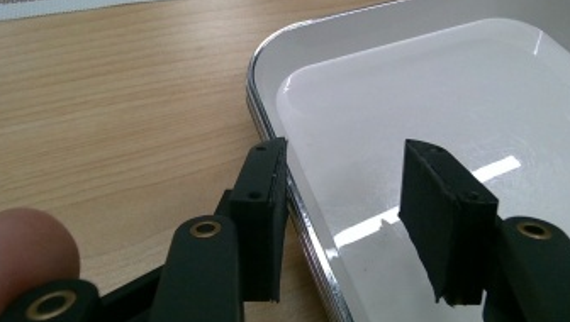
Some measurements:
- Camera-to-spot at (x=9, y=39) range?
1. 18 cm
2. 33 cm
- 1
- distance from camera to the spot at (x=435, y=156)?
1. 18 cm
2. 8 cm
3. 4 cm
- 2
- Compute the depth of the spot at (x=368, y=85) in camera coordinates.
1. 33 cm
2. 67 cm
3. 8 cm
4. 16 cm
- 4
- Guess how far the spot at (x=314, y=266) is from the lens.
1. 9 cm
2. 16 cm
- 1
